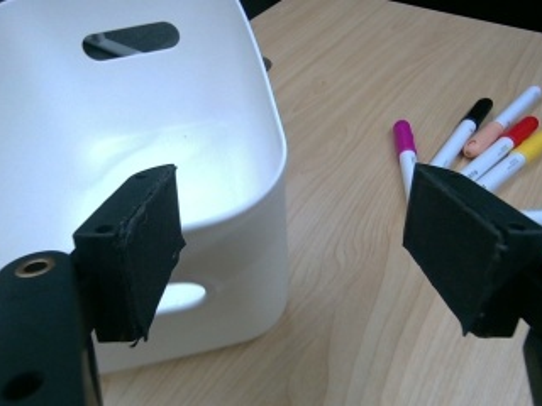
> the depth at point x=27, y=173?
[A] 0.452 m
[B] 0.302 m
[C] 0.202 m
[B]
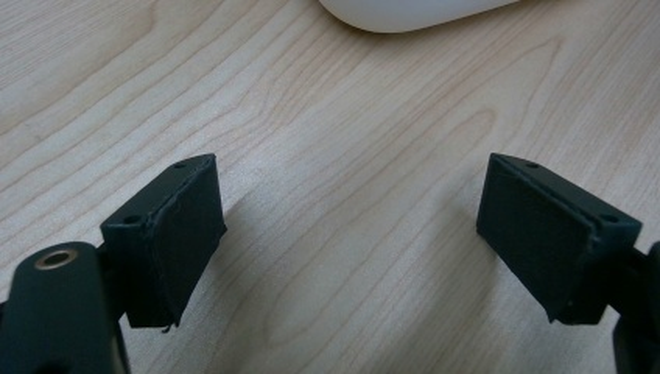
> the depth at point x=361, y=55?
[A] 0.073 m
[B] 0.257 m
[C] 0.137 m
[C]
